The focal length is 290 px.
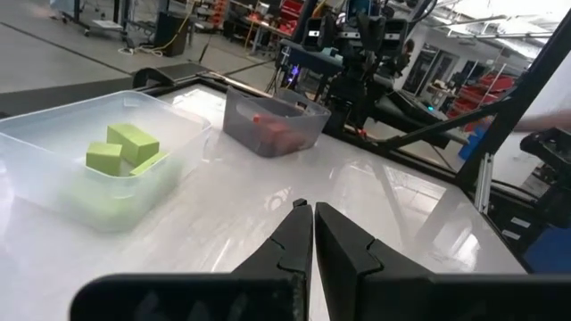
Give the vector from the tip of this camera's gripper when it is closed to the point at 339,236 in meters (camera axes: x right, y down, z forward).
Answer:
(0.003, 0.000, -0.034)

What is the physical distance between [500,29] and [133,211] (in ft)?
14.793

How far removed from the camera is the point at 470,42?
136.78 inches

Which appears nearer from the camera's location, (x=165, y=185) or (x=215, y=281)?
(x=215, y=281)

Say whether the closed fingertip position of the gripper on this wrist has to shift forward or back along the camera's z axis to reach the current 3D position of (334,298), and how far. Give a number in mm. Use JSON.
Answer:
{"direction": "back", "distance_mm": 31}

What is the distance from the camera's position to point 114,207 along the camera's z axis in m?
0.236

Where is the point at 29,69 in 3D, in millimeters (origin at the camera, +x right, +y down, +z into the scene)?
(-1681, -612, 1861)

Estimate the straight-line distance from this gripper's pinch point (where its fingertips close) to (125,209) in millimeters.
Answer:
197

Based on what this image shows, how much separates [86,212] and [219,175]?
141mm

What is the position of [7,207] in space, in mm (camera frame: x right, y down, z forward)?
(-215, 34, 219)

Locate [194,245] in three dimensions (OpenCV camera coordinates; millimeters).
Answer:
(-81, 71, 249)

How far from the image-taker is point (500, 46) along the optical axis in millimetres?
3452

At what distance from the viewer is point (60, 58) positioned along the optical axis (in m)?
2.129

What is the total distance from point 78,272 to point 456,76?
430.7 centimetres

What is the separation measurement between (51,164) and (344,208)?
0.323 metres

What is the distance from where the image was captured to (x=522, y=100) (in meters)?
0.601

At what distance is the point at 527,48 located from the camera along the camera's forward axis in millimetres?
3414

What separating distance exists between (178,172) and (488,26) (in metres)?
4.381

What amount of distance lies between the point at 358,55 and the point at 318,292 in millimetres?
523

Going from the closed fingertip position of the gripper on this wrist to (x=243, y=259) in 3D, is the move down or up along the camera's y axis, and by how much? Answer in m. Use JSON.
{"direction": "down", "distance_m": 0.065}

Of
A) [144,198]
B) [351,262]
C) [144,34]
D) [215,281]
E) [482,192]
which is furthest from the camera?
[144,34]

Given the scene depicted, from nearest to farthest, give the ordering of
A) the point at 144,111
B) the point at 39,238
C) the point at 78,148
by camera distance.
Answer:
the point at 39,238
the point at 78,148
the point at 144,111

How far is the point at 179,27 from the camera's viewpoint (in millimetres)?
3437

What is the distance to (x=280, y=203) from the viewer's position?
0.335 metres

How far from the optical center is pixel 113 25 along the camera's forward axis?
3083 mm

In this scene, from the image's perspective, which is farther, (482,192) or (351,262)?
(482,192)
